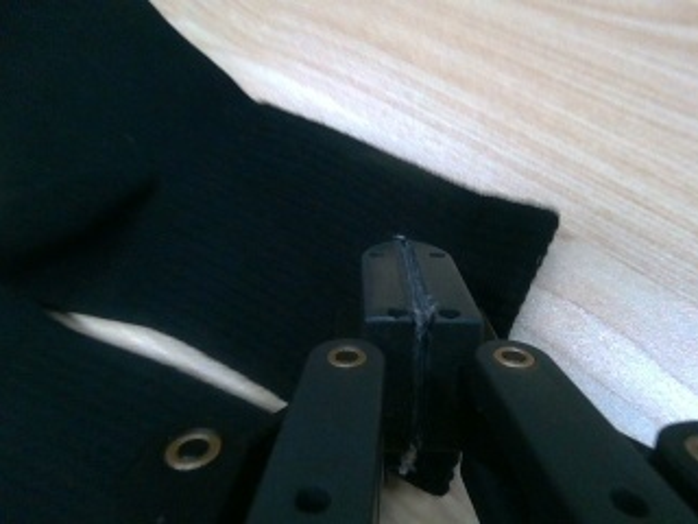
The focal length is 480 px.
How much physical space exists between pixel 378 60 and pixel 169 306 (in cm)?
10.5

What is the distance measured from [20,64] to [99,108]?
4.1cm

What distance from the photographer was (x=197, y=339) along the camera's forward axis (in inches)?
4.22

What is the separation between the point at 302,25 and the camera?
16.9 cm

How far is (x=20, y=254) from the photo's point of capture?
12.6 cm

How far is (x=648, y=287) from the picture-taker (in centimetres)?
12.0

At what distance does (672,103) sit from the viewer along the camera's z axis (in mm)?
140

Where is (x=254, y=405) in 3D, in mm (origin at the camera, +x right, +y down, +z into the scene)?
(-20, 30, 98)

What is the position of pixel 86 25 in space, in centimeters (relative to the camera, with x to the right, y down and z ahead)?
(-9.8, -8.8, 17.6)

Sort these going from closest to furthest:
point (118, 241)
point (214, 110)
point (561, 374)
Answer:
point (561, 374)
point (118, 241)
point (214, 110)

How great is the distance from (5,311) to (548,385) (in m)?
0.127

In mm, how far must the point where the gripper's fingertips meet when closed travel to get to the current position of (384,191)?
27

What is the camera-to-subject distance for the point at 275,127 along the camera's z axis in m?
0.144

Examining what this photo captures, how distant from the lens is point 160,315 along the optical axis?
113mm

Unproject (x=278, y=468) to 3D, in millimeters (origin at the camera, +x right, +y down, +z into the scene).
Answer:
(-8, 22, 51)

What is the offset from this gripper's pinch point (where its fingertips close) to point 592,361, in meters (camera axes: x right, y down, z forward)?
(0.049, 0.018, 0.002)

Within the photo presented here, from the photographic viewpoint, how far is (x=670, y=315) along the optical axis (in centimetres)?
11.6

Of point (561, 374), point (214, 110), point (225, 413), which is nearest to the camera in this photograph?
point (561, 374)

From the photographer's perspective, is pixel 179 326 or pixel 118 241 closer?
pixel 179 326

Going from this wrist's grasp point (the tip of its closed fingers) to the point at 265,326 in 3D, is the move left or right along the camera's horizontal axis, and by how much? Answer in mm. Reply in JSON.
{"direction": "left", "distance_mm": 29}

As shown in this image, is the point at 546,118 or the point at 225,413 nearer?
the point at 225,413

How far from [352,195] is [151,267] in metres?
0.055

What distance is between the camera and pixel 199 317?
110 millimetres

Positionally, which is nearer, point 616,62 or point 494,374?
point 494,374

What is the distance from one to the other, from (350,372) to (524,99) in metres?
0.116

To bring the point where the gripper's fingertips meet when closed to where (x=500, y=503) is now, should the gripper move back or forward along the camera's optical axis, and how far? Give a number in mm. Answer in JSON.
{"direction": "back", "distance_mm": 49}

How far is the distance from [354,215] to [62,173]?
9.2 cm
